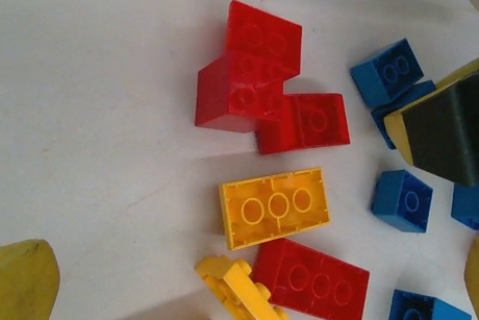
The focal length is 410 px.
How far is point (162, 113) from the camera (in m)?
0.213
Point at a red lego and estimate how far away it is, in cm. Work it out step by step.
Pixel: (310, 280)
Opposite edges: (301, 312), (321, 252)
Apparent size = √((321 - 301)² + (312 - 252)²) = 63 px
Actual size ≈ 3.1 cm
Depth = focal length · actual size / apparent size = 410 · 3.1 / 63 = 20.2 cm
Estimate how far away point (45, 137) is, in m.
0.181
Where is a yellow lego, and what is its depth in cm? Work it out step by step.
Pixel: (274, 207)
Opposite edges: (269, 175), (279, 236)
Apparent size = √((279 - 269)² + (236 - 175)²) = 62 px
Actual size ≈ 3.2 cm
Depth = focal length · actual size / apparent size = 410 · 3.2 / 62 = 21.2 cm
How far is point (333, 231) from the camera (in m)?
0.255
